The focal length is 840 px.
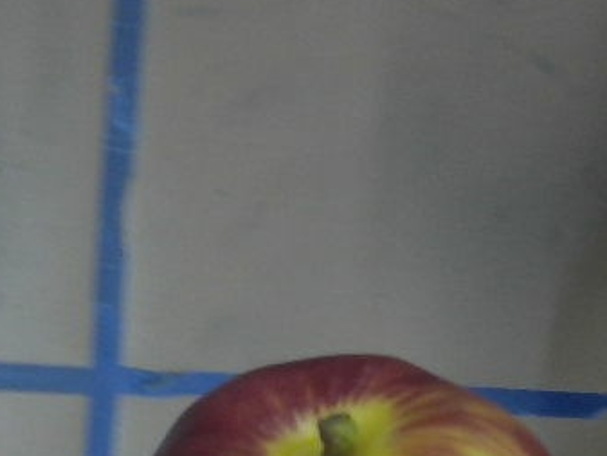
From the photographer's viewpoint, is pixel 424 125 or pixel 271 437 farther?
pixel 424 125

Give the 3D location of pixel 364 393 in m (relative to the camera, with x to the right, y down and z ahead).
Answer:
(0.013, 0.035, 0.174)

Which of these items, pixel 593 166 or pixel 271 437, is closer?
pixel 271 437

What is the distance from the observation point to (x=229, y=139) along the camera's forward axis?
0.870ft

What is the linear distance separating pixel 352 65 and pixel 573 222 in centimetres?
9.3

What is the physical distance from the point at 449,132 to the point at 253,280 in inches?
3.14

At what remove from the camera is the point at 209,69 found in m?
0.260

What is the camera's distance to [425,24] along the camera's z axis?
0.267 m

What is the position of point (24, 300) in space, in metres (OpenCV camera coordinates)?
(-0.090, 0.023, 0.266)

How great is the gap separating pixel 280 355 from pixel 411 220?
63mm

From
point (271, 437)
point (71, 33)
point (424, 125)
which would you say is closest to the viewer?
point (271, 437)

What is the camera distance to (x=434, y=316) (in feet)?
0.942

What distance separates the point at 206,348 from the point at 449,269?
86 mm

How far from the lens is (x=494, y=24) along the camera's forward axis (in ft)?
0.886

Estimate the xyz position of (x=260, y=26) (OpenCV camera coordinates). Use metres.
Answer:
(-0.013, -0.062, 0.260)

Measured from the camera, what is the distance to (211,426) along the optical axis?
16.3cm

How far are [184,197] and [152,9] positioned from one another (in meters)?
0.058

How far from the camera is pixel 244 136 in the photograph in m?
0.266

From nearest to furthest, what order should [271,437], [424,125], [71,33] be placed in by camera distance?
[271,437] < [71,33] < [424,125]

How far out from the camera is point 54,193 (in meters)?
0.261

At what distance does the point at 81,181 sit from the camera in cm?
26.1

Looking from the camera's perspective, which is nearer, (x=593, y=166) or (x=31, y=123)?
(x=31, y=123)

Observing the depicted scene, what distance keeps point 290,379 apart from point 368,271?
0.105 metres
